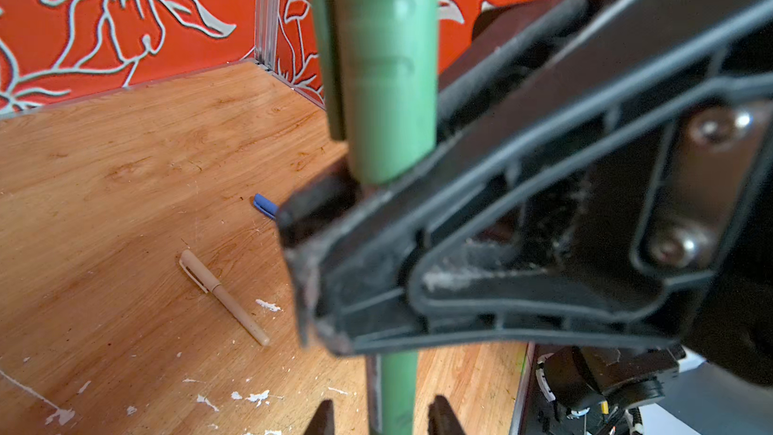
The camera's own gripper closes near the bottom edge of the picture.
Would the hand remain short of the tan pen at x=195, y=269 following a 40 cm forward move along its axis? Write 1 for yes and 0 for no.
0
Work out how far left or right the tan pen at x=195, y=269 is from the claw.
Left by 20 cm
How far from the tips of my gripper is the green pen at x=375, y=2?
About 9 cm
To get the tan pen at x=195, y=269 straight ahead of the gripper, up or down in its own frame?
Down
